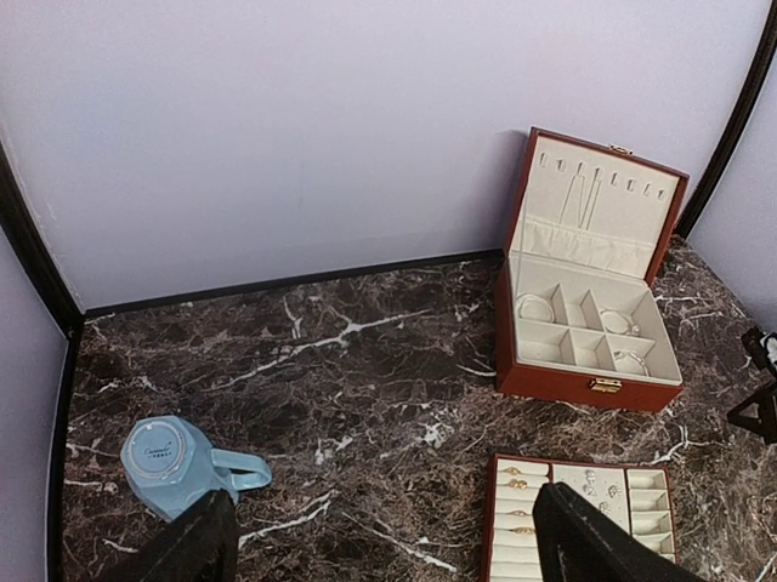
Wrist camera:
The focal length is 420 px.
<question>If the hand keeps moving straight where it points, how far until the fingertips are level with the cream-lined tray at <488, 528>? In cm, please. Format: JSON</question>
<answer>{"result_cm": 14.9}</answer>
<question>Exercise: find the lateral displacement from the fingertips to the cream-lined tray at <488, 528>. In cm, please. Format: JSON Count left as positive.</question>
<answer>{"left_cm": -9.6}</answer>
